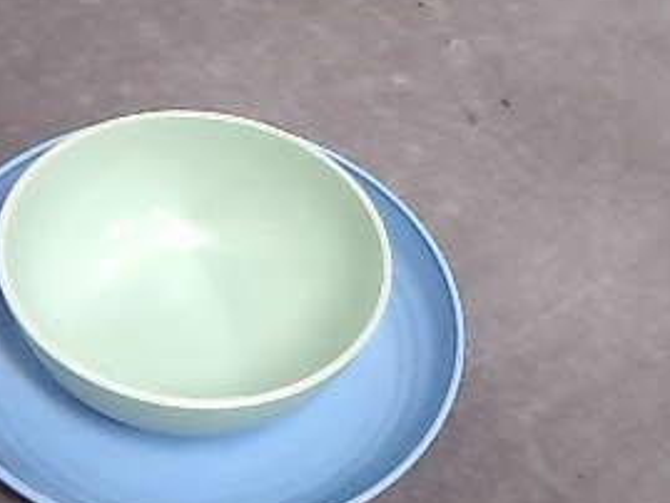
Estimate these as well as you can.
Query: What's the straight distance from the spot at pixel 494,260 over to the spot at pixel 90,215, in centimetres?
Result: 17.4 centimetres
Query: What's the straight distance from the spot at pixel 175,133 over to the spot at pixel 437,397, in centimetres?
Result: 14.3 centimetres
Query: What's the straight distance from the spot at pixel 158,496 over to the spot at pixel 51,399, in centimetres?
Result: 5.4 centimetres
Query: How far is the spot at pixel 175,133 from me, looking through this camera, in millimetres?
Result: 445 millimetres
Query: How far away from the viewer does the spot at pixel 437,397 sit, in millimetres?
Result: 430 millimetres
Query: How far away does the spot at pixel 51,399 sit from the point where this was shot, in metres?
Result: 0.417 metres
